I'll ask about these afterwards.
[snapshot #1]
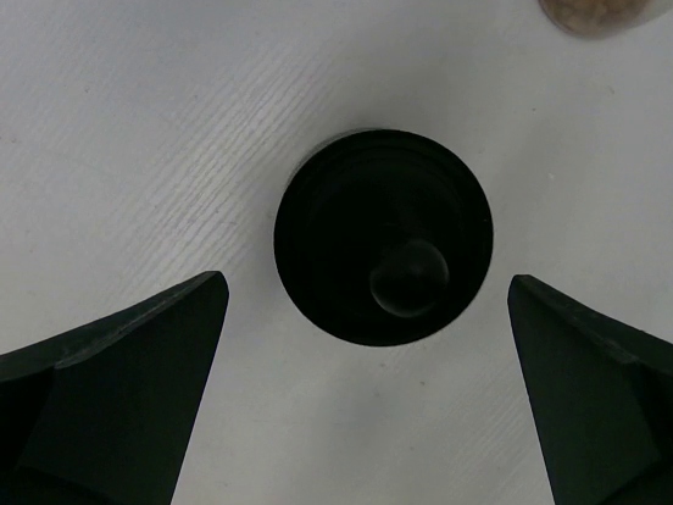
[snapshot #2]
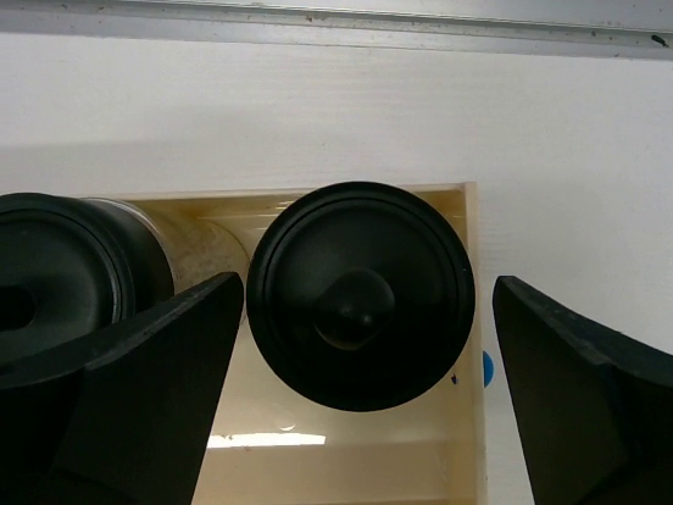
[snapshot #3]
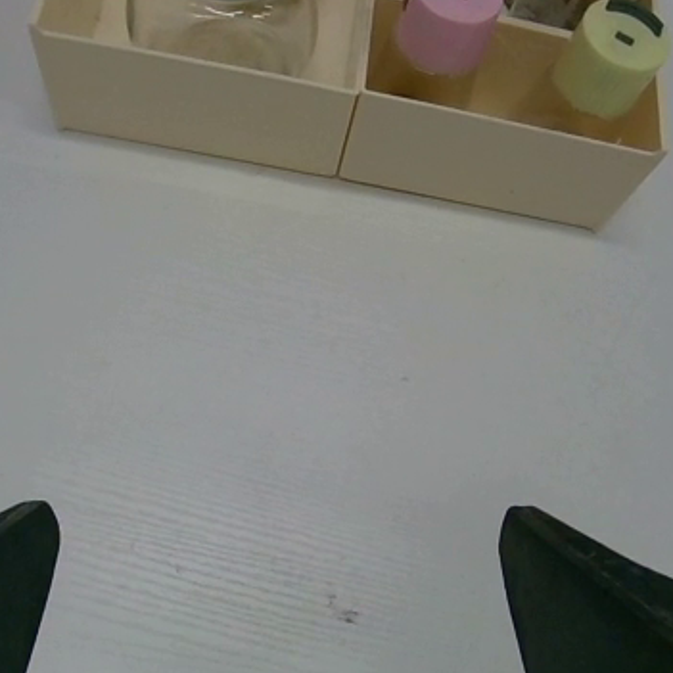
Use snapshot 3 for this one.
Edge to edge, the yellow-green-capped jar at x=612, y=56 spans 46 mm.
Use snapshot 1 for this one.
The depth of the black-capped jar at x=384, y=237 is 115 mm.
